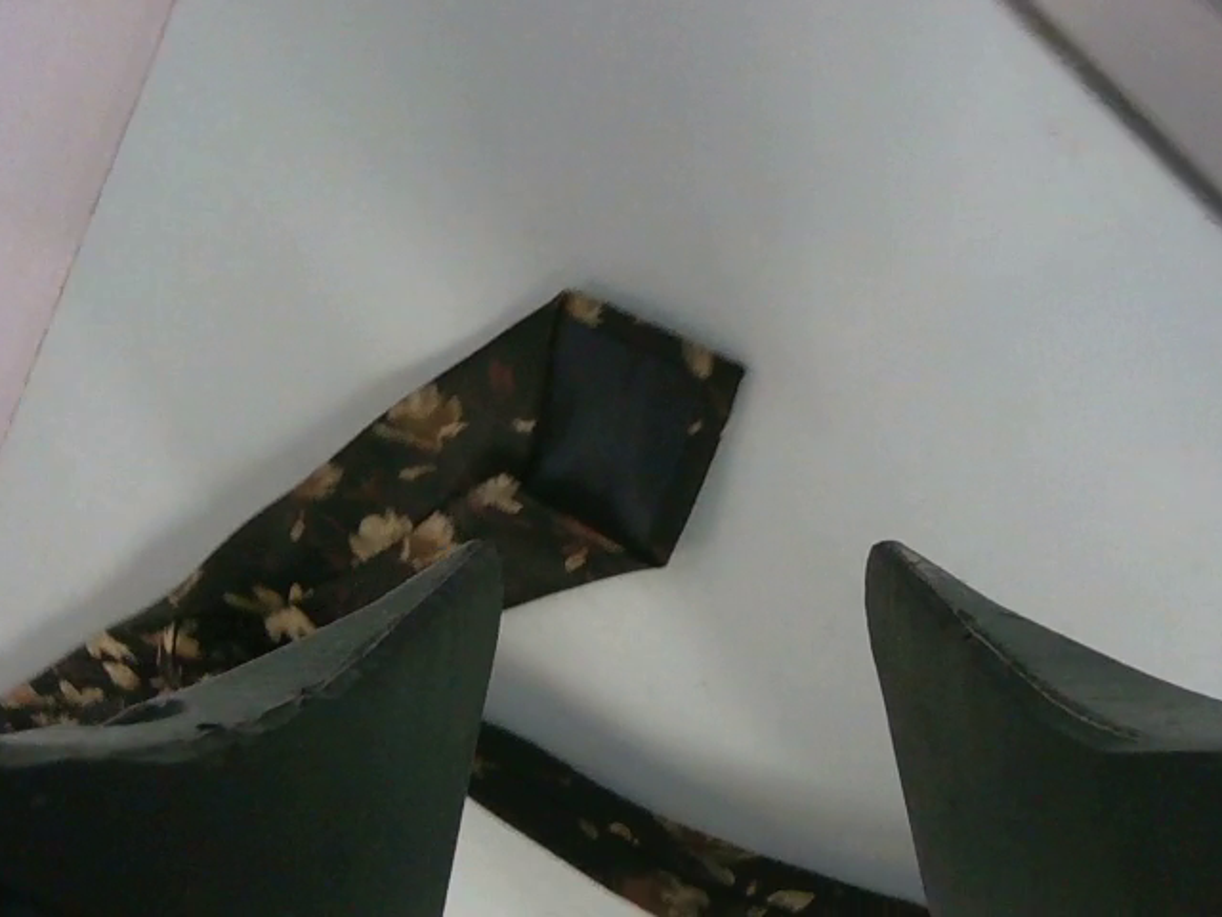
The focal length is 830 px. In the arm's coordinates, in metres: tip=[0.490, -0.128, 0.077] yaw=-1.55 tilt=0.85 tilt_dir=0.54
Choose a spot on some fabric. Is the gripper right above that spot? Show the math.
Fabric: at (543, 453)
Where the gripper would land: (816, 488)
Gap right in the picture ≈ -0.080 m
Gap up in the picture ≈ 0.005 m
Picture right, in the arm's axes = (cos(yaw), sin(yaw)) = (cos(-1.55), sin(-1.55)) = (0.021, -1.000)
Picture up, in the arm's axes = (-sin(yaw), cos(yaw)) = (1.000, 0.021)
Move = gap right × picture right + gap up × picture up = -0.080 × (0.021, -1.000) + 0.005 × (1.000, 0.021) = (0.003, 0.080) m
New position = tip + move = (0.490, -0.128) + (0.003, 0.080) = (0.493, -0.048) m
Length of the move = √(0.003² + 0.080²) = 0.080 m
Lined up (within 0.02 m)? 0.080 ≥ 0.02, so no
